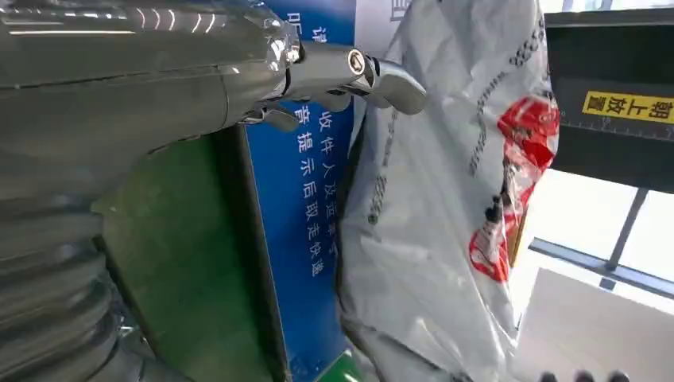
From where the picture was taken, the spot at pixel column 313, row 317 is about 25.0 centimetres away.
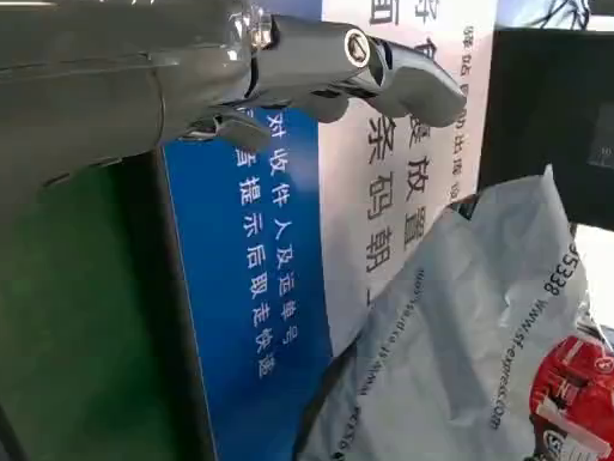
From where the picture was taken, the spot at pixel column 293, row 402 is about 27.9 centimetres away.
